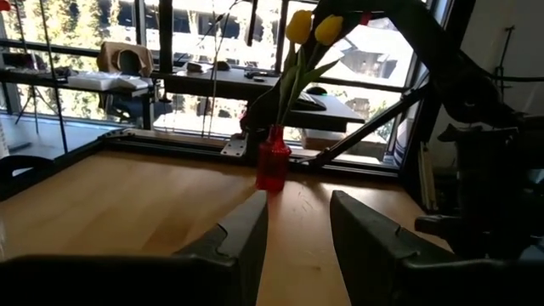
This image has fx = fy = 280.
Operator: Would a 5 inches slot accommodate the red vase at x=274, y=151 widthwise?
Robot: yes
Operator: Give an estimate of the overall length of the red vase at x=274, y=151. Use inches. A rough figure will do. Number only.
Robot: 5
Operator: Estimate depth: the red vase at x=274, y=151. Use inches. A rough figure will do. Number only.
Robot: 21
Operator: Give the depth of the yellow tulip at x=329, y=28 relative to the camera. Use inches. A rough figure will do. Number only.
Robot: 17
